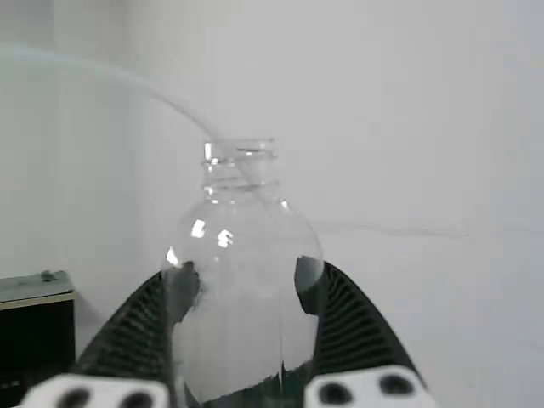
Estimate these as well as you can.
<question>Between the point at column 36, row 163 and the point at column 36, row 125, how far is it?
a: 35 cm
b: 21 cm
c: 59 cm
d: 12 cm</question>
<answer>d</answer>
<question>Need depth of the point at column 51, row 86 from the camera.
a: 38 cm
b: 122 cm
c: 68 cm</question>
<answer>b</answer>
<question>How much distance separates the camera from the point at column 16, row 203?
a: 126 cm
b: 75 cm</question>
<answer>a</answer>
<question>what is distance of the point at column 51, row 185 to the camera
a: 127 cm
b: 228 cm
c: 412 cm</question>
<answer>a</answer>
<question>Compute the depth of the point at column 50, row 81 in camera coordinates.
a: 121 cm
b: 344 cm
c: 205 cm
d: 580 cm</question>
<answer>a</answer>
